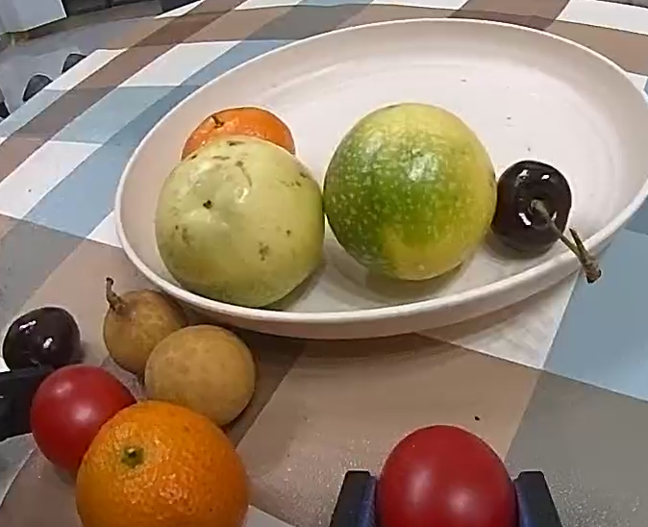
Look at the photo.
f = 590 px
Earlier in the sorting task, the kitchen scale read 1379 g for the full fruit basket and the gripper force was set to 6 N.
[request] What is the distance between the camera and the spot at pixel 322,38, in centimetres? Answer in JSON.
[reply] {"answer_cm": 31.6}
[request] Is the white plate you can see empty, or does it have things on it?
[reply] It has things on it
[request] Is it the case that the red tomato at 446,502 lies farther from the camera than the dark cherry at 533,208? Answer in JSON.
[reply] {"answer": false}
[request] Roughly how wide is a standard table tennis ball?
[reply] About 40 mm
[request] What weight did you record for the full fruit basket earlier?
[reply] 1379 g
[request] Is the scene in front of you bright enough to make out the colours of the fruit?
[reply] Yes, it's well lit
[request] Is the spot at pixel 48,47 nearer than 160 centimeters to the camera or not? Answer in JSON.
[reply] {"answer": false}
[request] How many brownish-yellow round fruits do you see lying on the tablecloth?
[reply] There are two brownish-yellow fruits on the tablecloth.
